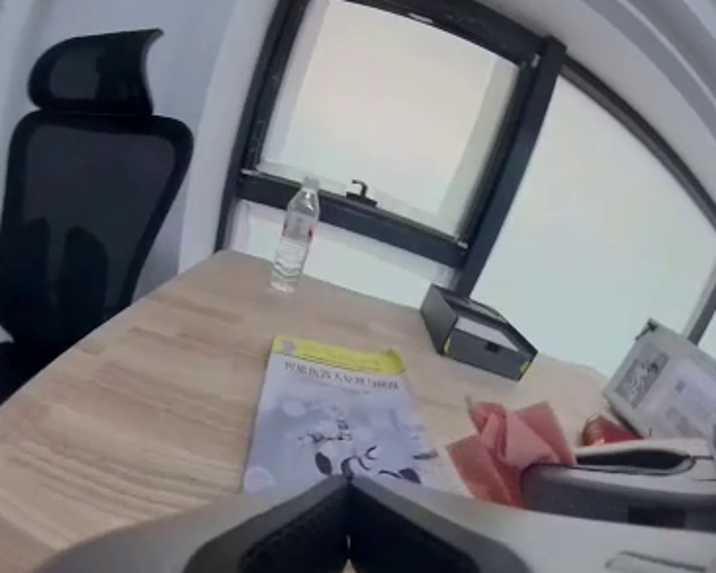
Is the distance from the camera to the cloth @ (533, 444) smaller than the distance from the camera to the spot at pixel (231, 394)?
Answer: Yes
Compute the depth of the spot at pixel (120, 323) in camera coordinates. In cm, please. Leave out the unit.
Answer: 32.0
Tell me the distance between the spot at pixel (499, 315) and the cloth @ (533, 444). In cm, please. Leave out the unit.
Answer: 65.1
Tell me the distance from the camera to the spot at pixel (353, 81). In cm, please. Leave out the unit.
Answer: 97.5
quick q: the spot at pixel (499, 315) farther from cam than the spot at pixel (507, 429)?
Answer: Yes
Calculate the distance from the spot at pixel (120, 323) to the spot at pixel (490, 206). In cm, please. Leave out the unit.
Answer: 110.6
